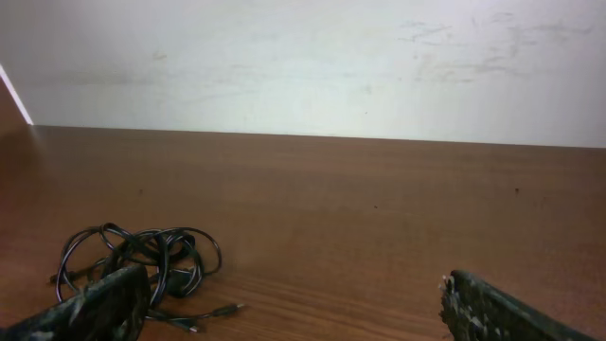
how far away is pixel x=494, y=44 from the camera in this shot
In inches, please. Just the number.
19.3
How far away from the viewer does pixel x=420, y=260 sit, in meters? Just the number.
0.329
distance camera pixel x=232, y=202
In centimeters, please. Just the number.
46.0
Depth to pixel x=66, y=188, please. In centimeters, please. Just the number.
54.4
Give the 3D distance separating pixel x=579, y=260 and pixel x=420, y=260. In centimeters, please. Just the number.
15.8
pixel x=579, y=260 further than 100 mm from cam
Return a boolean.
true
